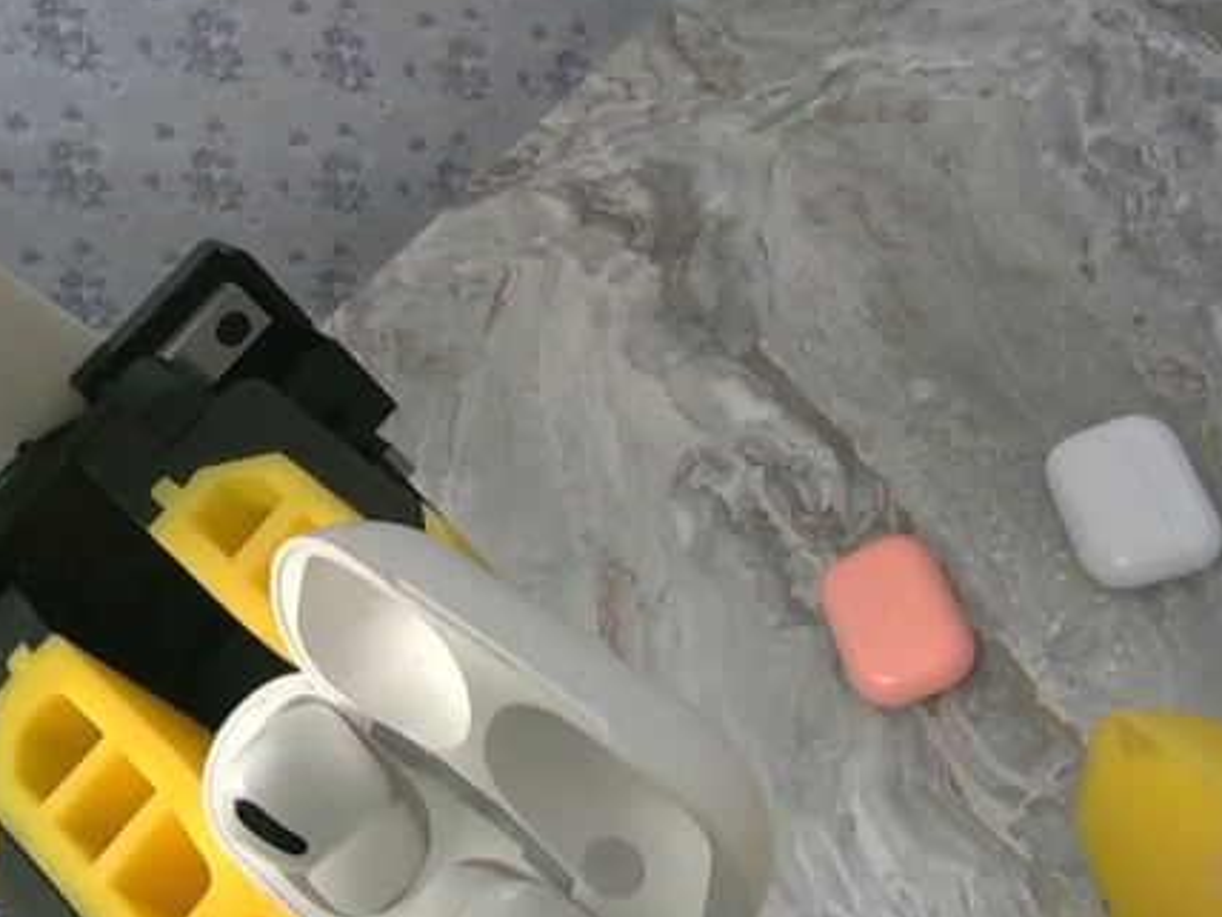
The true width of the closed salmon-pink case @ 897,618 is 4.5 cm.
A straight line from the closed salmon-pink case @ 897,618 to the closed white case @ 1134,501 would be 8.7 cm long.
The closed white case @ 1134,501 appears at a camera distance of 37.0 cm.
